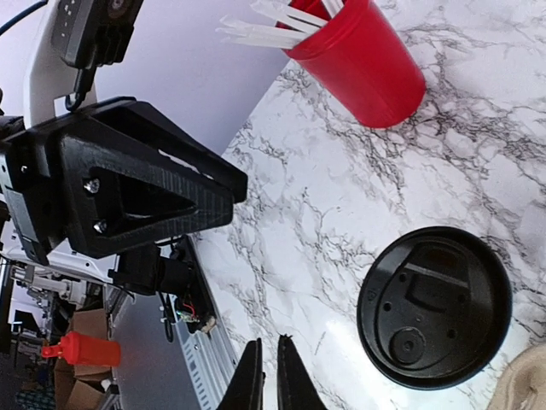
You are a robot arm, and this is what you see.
(1) Tell me how far into the scene the point at x=369, y=143 sits, measured from the camera. (Unit: mm) No need to be exact. Answer in JSON.
Solution: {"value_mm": 330}
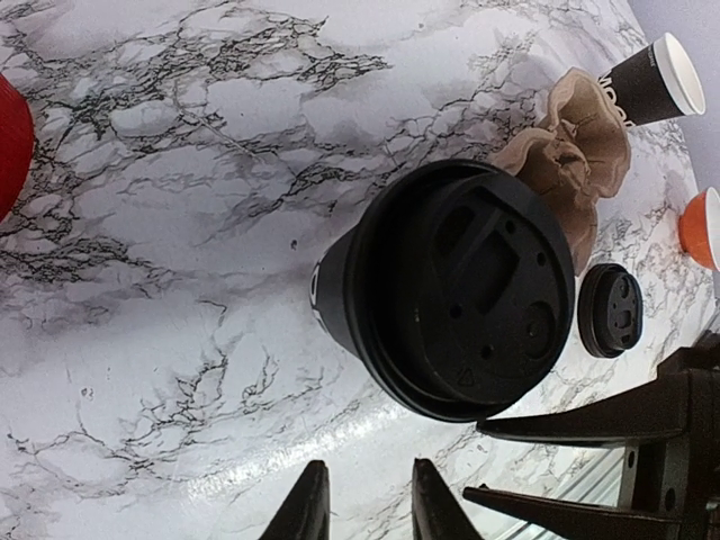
(2) Tell me how far into the scene the point at x=50, y=228 sits, measured from the camera. (Unit: mm) No need to be exact. Answer in JSON.
Solution: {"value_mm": 155}
